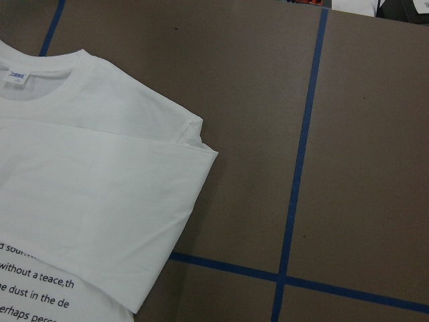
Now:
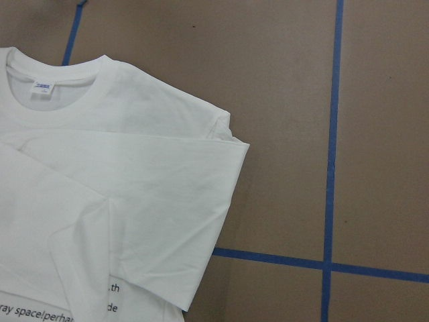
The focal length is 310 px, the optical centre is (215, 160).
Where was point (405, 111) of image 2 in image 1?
[375, 133]
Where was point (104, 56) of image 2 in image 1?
[83, 50]
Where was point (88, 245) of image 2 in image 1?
[47, 239]
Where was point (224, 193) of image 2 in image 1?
[187, 199]
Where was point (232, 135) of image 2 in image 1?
[202, 141]
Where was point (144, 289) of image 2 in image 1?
[98, 288]
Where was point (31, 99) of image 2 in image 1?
[5, 87]
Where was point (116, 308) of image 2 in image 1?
[67, 304]
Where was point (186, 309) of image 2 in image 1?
[135, 311]
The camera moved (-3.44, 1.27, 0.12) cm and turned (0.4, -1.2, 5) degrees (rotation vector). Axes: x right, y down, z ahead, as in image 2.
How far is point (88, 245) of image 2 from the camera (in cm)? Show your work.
Same point in image 1: (47, 239)
Lens distortion: small
With the camera's turn undone = (47, 239) rotated by (-0.4, 1.2, -5) degrees = (62, 254)
Parallax in x = 62 - 88 = -26 px
Pixels from centre = 62 - 215 = -153 px
Depth = (focal length * move right - pixels from centre * move ahead) / parallax = (310 * (-3.44) - (-153) * 0.12) / (-26) = (-1066.4 - (-18.36)) / (-26) = -1048.04 / (-26) = 40.3 cm
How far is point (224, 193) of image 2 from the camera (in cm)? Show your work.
Same point in image 1: (187, 199)
Lens distortion: small
With the camera's turn undone = (187, 199) rotated by (-0.4, 1.2, -5) degrees = (197, 203)
Parallax in x = 197 - 224 = -27 px
Pixels from centre = 197 - 215 = -18 px
Depth = (focal length * move right - pixels from centre * move ahead) / parallax = (310 * (-3.44) - (-18) * 0.12) / (-27) = (-1066.4 - (-2.16)) / (-27) = -1064.24 / (-27) = 39.4 cm
